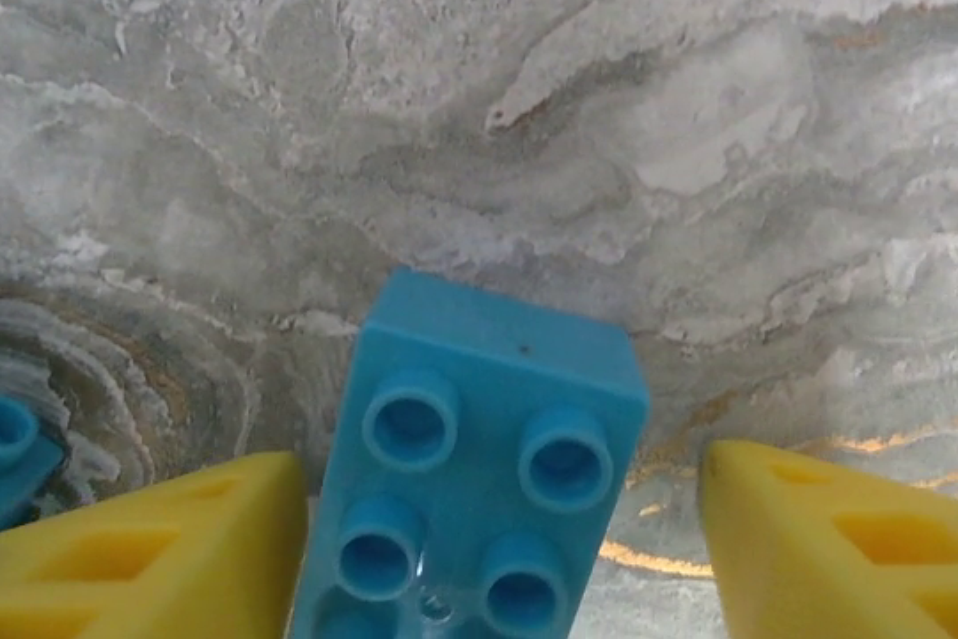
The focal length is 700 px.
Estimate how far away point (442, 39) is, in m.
0.083
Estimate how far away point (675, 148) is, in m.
0.085
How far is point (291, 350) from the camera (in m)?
0.093
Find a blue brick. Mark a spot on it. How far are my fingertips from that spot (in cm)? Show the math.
Where the fingertips would meet: pixel (503, 479), depth ≈ 9.3 cm
Blue brick: pixel (495, 410), depth ≈ 7.5 cm
Forward = object depth - fingertip depth = 7.5 - 9.3 = -1.8 cm
Right of the fingertips ≈ -0.1 cm
Down from the fingertips ≈ -1.5 cm
Total distance = √(forward² + right² + down²) = √((-1.8)² + (-0.1)² + (-1.5)²) = 2.3 cm
